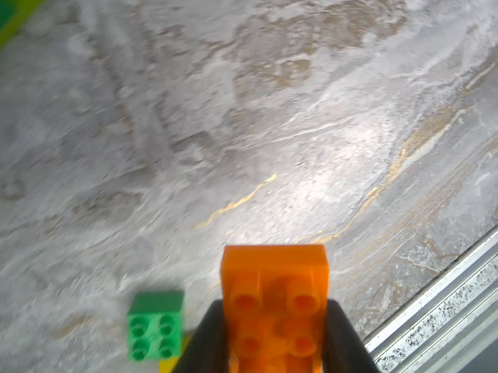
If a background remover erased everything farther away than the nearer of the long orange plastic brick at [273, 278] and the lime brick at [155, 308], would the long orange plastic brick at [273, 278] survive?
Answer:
yes
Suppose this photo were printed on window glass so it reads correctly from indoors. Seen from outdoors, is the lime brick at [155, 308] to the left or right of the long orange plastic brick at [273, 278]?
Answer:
right
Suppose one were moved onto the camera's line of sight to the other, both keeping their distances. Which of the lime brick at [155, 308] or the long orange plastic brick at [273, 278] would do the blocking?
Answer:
the long orange plastic brick
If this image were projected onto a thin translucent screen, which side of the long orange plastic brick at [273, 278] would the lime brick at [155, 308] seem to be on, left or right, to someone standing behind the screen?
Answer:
right
